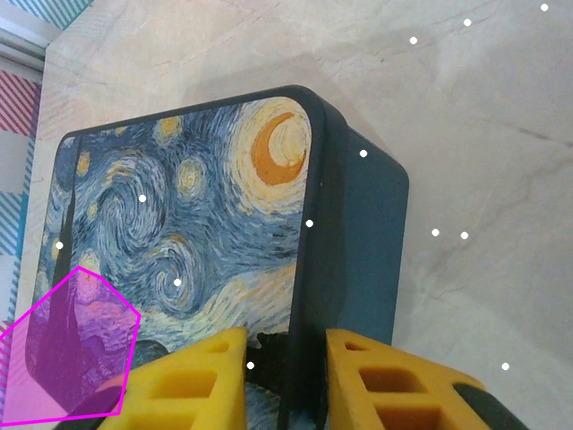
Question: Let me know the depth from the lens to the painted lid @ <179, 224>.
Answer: 0.117 m

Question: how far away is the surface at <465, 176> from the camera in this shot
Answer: 0.135 m

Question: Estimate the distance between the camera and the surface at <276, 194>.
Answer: 0.094 m

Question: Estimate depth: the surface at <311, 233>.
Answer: 0.087 m

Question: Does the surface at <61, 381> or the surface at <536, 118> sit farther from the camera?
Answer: the surface at <61, 381>

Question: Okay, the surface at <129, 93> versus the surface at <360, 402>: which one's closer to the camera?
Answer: the surface at <360, 402>

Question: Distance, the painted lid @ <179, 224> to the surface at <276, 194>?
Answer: 0.041 m

